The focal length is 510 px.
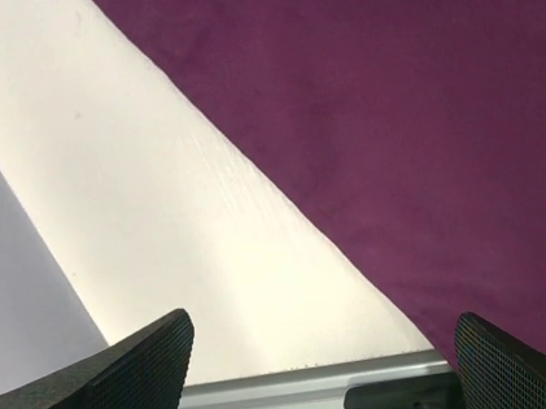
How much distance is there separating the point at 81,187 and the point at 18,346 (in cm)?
13.7

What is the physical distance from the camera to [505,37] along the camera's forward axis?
0.23 m

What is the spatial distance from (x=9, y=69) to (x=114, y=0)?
82mm

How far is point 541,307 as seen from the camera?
270 millimetres

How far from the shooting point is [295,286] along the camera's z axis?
313 mm

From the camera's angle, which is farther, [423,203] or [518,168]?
[423,203]

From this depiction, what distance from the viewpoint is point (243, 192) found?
0.30 m

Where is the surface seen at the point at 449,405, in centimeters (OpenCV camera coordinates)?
(11.5, 13.2, 31.2)

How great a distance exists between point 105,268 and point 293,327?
13.3cm

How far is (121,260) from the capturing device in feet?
1.12

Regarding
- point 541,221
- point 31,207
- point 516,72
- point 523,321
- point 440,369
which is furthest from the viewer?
point 31,207

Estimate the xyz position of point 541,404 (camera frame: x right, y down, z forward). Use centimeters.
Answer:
(4.6, 3.5, 8.1)

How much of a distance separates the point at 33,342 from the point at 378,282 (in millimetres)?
263

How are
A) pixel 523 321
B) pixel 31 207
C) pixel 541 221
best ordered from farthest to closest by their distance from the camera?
pixel 31 207
pixel 523 321
pixel 541 221

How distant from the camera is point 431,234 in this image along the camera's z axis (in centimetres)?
27.1

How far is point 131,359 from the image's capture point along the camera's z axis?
0.10 metres

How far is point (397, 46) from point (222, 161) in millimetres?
113

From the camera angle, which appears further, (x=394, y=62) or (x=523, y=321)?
(x=523, y=321)

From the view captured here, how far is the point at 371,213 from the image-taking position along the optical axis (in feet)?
0.91

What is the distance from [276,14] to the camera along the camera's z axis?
0.25 meters

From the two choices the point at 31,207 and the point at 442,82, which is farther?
the point at 31,207

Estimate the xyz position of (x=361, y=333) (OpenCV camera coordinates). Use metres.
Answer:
(0.056, 0.082, 0.315)

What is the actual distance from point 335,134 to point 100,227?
0.549 feet
